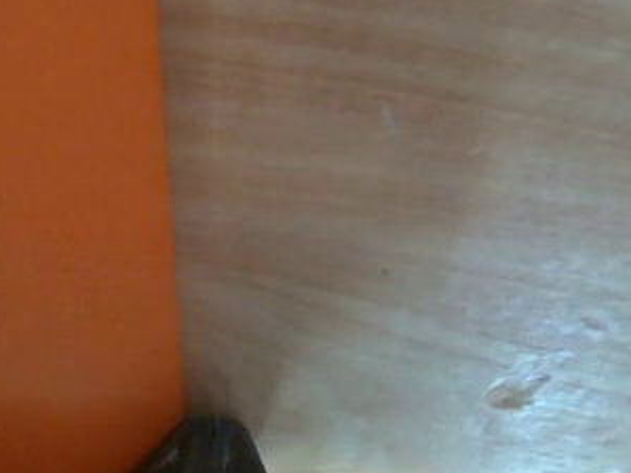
The camera is separated from the spot at pixel (7, 146) by 81 millimeters.
The real-world distance between the spot at pixel (89, 279) and the spot at pixel (581, 155) is approximately 55 millimeters.
In this image, the depth of the spot at pixel (604, 347) is roughly 116 millimeters.
A straight line from the spot at pixel (34, 233) to the spot at pixel (7, 146) would be 11 millimeters long.
A string stretched from the spot at pixel (184, 79) to the spot at pixel (604, 347) would measure 61 millimeters.
From the viewpoint of this photo, the spot at pixel (184, 79) is 105 millimeters away.
